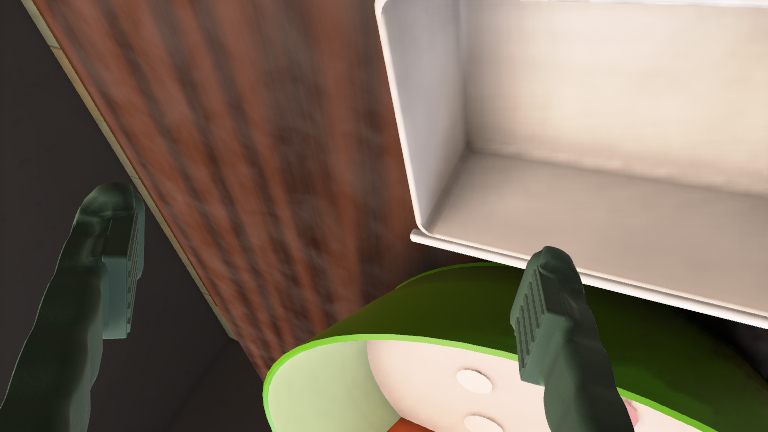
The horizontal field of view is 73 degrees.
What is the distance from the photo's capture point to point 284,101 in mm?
382

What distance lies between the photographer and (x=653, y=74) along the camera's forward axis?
0.245 meters

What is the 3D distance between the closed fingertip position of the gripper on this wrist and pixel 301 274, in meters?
0.419

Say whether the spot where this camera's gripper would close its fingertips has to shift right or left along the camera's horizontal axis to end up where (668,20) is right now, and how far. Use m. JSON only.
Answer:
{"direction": "right", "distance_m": 0.138}

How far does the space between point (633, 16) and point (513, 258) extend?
0.408 ft

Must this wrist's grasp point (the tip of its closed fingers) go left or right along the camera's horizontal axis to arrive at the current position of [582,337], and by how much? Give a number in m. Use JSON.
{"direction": "right", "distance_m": 0.068}

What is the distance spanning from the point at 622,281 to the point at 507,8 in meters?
0.143

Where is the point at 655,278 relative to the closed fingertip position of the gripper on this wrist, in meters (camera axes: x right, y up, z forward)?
(0.141, -0.015, 0.065)

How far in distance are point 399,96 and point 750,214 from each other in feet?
0.605

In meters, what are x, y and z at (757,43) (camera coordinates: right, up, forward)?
(0.157, 0.072, 0.217)

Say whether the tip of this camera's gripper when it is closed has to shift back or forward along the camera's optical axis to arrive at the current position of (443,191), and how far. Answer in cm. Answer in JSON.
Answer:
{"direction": "forward", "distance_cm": 12.4}

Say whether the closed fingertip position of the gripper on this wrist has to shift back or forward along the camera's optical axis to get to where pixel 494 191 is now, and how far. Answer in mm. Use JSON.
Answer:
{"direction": "forward", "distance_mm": 121}

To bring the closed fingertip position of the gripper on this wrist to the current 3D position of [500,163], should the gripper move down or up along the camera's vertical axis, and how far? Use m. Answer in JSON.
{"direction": "up", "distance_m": 0.046}

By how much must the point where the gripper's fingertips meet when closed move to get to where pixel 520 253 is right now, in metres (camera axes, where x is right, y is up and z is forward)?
(0.084, -0.005, 0.088)

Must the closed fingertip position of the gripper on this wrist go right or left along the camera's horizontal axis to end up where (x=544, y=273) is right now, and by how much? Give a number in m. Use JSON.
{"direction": "right", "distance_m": 0.066}

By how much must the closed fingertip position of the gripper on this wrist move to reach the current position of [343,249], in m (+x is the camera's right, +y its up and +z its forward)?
(-0.025, -0.018, 0.326)

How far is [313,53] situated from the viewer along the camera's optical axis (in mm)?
335

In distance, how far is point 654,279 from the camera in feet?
0.788

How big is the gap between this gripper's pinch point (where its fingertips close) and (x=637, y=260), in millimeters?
155

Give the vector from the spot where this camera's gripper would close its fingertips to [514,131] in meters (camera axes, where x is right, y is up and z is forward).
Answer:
(0.091, 0.064, 0.129)
